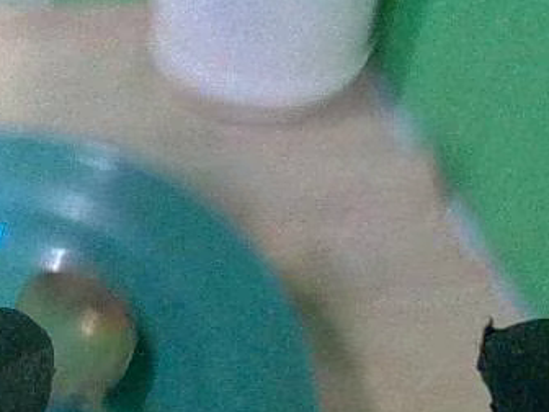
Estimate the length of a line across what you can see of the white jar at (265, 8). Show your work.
Actual size ≈ 9.1 cm
Endpoints: (152, 8), (374, 8)
Size in the image = 374 − 152 = 222 px
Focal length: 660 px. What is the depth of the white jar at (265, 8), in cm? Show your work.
Distance from the camera = focal length × actual size ÷ size in the image = 660 × 9.1 ÷ 222 = 27.1 cm
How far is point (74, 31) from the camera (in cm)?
33.6
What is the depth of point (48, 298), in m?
0.21
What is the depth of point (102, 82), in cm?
31.1
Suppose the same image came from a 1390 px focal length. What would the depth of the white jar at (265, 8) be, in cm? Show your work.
Distance from the camera = focal length × actual size ÷ size in the image = 1390 × 9.1 ÷ 222 = 57.0 cm
